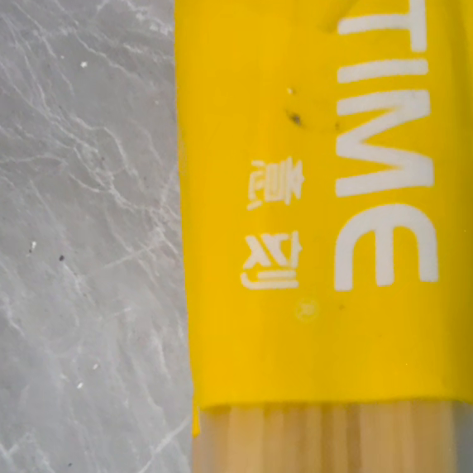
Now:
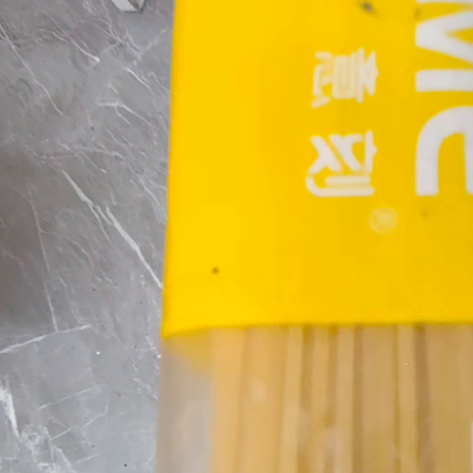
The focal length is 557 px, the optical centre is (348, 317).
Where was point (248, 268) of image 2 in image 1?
moved
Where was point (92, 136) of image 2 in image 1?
out of view
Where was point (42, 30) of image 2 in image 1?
out of view
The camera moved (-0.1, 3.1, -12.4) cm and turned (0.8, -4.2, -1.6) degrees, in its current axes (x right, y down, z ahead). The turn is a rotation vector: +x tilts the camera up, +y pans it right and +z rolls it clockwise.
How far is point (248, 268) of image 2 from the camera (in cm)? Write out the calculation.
In image 1: it moved, so can't triangulate
Estimated depth ≈ 7.4 cm
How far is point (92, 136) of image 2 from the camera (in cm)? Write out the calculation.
In image 1: out of view, so can't triangulate
Estimated depth ≈ 31.8 cm
